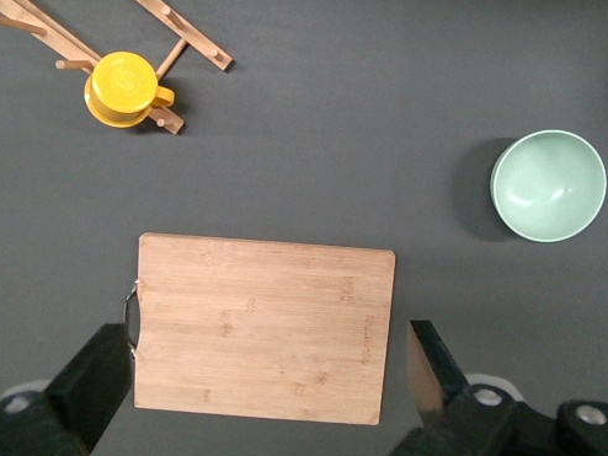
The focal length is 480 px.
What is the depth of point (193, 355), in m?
0.630
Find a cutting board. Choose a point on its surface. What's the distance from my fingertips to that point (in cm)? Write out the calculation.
Where the fingertips would meet: pixel (270, 352), depth: about 16.4 cm
Cutting board: pixel (260, 327), depth: about 62.4 cm
Forward = object depth - fingertip depth = 62.4 - 16.4 = 46.0 cm
Right of the fingertips: about -4.2 cm
Down from the fingertips: about 14.1 cm
Distance = sqrt(forward^2 + right^2 + down^2) = sqrt(46.0^2 + (-4.2)^2 + 14.1^2) = 48.3 cm
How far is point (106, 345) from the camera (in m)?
0.134
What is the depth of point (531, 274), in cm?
62.6
